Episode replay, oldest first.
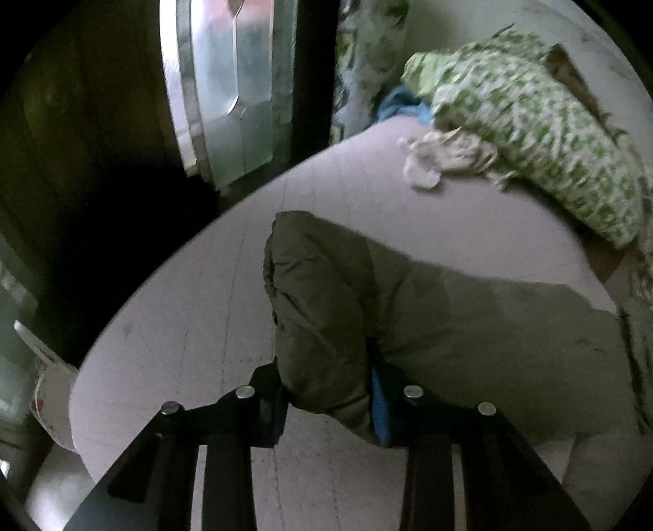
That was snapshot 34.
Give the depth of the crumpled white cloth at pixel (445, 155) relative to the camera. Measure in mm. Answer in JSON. {"result_mm": 345}
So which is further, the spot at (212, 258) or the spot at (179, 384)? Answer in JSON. {"result": "spot at (212, 258)"}
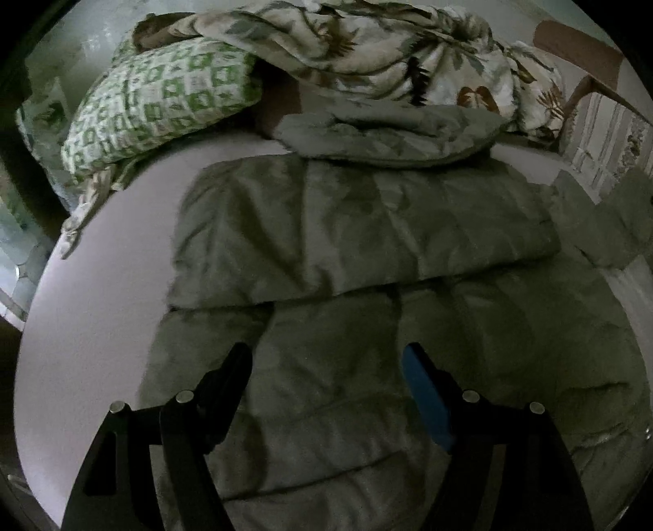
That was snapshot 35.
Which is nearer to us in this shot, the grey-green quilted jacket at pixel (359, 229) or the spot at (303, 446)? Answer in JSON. {"result": "spot at (303, 446)"}
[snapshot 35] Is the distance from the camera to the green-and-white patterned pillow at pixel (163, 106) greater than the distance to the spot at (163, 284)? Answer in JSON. {"result": true}
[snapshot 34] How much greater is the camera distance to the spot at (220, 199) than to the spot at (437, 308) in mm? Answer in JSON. {"result_mm": 482}
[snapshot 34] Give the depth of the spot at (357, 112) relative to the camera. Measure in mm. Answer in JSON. {"result_mm": 590}
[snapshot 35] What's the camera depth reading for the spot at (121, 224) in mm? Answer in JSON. {"result_mm": 304}
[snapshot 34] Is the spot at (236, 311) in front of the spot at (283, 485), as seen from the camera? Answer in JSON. {"result": false}
